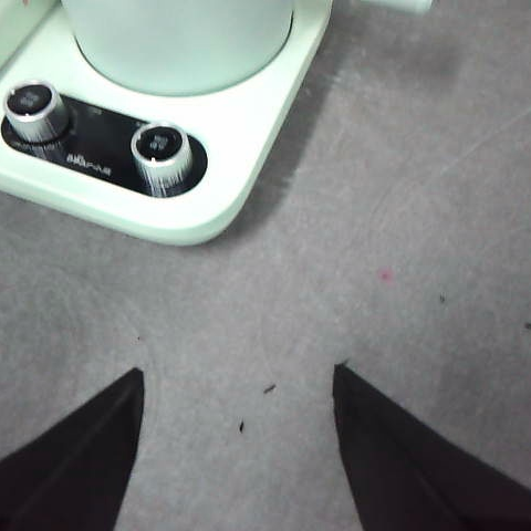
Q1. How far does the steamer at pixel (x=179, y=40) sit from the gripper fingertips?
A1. 9 inches

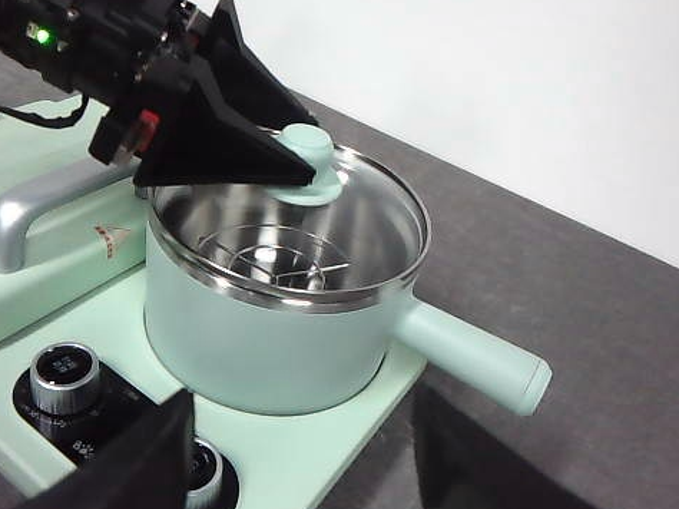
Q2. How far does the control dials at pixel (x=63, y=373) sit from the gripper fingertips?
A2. 10 inches

